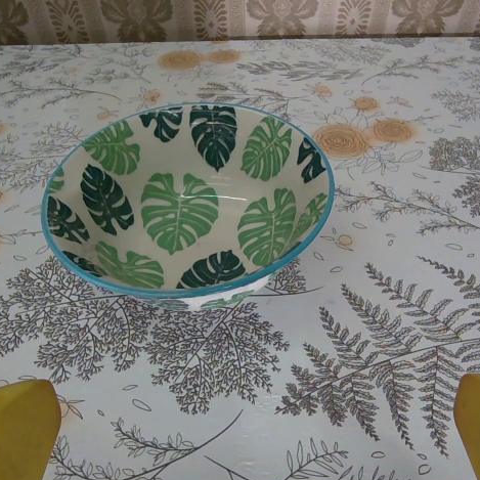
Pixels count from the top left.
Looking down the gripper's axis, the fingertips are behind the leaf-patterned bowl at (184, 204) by 14 centimetres.
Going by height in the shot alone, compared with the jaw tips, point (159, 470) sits lower.
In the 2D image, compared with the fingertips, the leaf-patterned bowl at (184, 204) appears higher.
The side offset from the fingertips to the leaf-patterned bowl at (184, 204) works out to 4 centimetres to the left.
